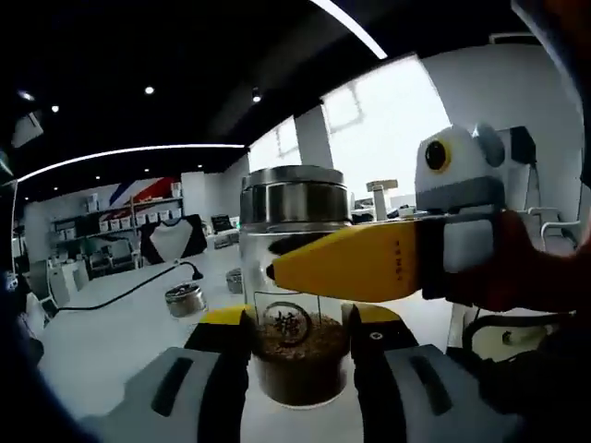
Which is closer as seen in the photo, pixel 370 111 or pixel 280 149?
pixel 370 111

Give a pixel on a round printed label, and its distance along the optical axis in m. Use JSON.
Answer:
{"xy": [284, 323], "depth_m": 0.079}

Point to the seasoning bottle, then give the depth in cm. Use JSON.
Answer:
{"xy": [297, 365], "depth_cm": 7.9}

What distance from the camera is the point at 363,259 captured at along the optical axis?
0.053 m

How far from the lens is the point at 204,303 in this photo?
0.171m

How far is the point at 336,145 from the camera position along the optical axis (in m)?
2.658

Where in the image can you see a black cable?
(130, 291)

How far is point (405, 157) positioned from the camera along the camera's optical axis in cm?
197.2

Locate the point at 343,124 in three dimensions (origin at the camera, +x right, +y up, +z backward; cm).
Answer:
(60.0, 138.4, -249.5)

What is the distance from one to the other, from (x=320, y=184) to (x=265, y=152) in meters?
4.124

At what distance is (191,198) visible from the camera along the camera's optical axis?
4531mm

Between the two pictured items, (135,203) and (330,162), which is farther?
(135,203)

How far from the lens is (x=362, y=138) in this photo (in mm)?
2346

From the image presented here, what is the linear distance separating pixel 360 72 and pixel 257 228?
2.952 meters

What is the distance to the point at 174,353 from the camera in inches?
2.09

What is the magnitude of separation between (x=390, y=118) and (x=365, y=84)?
0.661 meters

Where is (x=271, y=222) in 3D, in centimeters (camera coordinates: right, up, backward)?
(-1.3, -0.1, -7.9)

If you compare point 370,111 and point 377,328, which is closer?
point 377,328

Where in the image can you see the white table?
[121, 332]

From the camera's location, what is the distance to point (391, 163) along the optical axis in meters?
2.126

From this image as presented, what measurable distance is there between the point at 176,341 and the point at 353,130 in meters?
2.781
